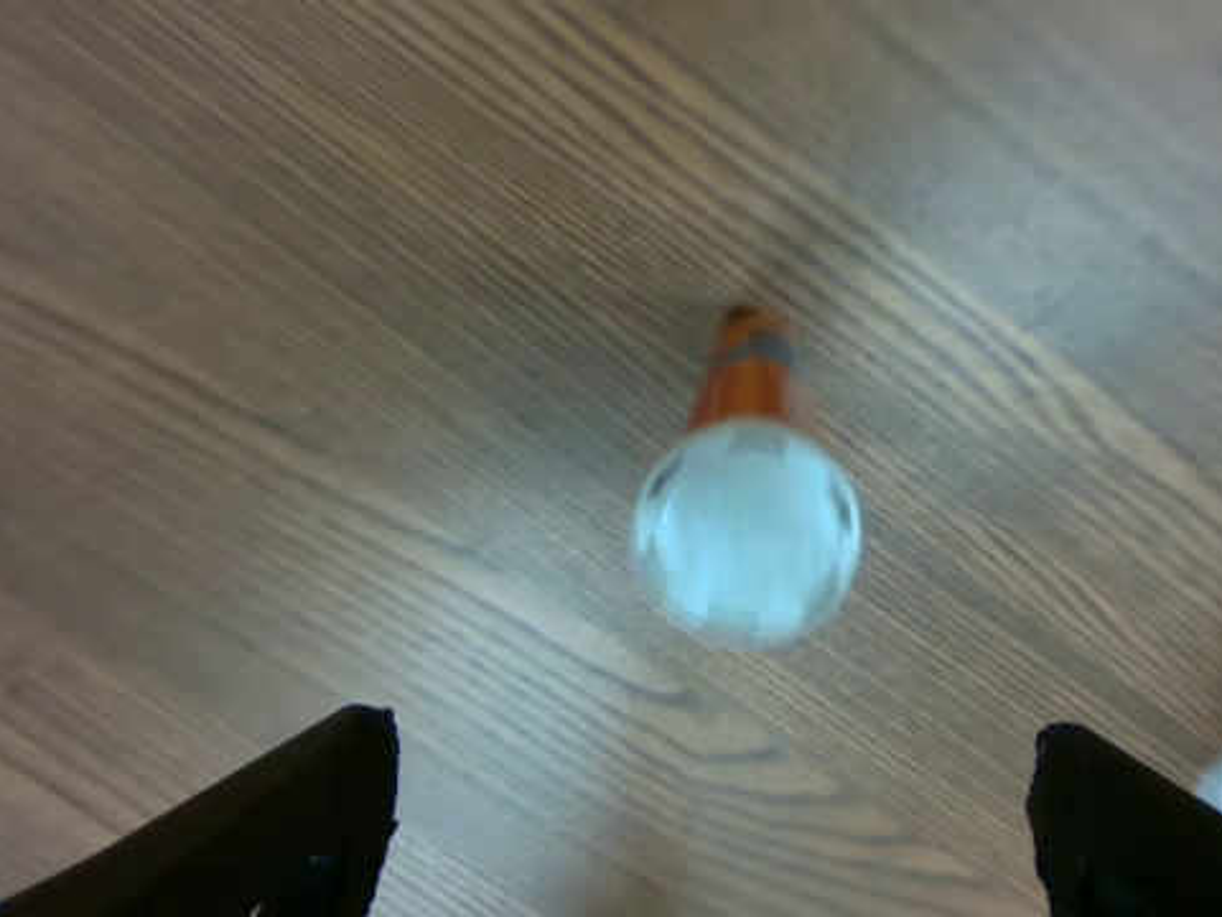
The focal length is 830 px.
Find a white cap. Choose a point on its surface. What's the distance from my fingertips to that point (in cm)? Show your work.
Where the fingertips would meet: pixel (705, 754), depth ≈ 9.5 cm
White cap: pixel (749, 510), depth ≈ 11.9 cm
Forward = object depth − fingertip depth = 11.9 − 9.5 = 2.4 cm
Right of the fingertips ≈ 0.6 cm
Down from the fingertips ≈ -2.7 cm
Distance = √(forward² + right² + down²) = √(2.4² + 0.6² + (-2.7)²) = 3.7 cm
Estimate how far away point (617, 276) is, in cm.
24.4
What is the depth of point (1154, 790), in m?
0.07
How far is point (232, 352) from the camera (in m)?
0.26
